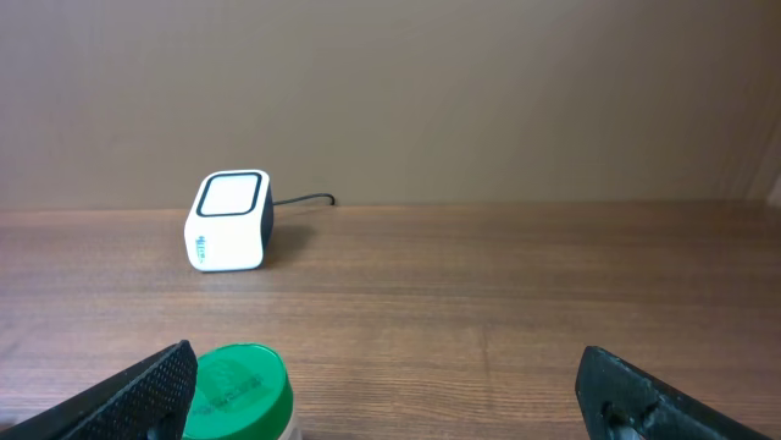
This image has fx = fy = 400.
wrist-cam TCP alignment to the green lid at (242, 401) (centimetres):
left by 7.6, then down by 10.0
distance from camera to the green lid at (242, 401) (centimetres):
20.5
